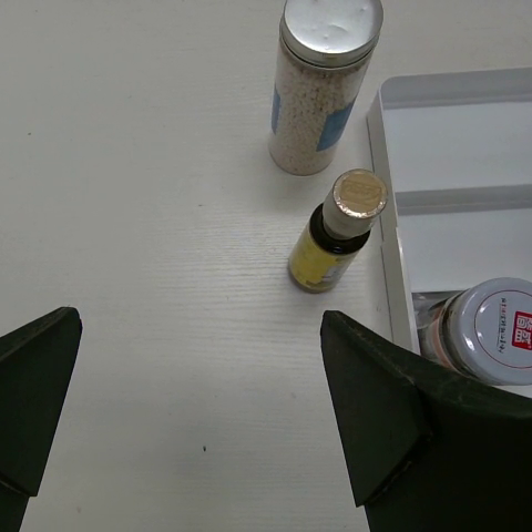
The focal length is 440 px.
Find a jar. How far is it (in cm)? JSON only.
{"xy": [328, 36], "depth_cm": 24.5}
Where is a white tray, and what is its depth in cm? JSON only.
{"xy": [473, 149], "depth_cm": 37.4}
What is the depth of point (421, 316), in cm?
32.3
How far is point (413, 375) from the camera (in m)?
0.088
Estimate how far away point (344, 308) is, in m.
0.353
